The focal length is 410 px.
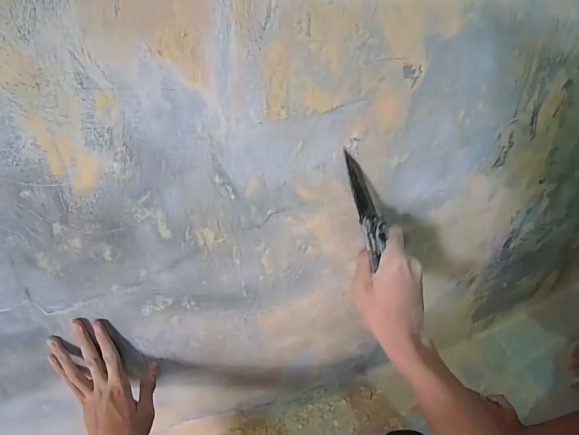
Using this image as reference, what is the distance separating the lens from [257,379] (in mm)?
596

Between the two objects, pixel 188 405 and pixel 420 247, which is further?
pixel 188 405

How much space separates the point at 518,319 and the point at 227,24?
0.940 meters

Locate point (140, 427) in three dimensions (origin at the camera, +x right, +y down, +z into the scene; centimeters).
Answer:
(-18.0, 23.7, 40.4)

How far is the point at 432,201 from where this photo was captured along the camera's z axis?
1.527 feet

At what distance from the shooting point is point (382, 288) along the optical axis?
0.397m

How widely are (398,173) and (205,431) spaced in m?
0.552

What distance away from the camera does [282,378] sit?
60.9 centimetres

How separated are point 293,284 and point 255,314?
61 millimetres

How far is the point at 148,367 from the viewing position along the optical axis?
0.459m

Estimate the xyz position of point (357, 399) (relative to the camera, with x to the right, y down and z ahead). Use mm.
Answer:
(125, 347, 712)

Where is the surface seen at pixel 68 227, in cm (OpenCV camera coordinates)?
(-19.5, 0.5, 31.8)

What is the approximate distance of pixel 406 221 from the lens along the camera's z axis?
47.1cm

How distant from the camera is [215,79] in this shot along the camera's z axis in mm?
290

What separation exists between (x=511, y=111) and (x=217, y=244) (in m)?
0.363

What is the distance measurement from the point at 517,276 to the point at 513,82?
480 millimetres

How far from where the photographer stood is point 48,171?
0.281 metres

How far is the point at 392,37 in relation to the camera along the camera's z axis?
31.0 cm

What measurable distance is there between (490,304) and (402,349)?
492mm
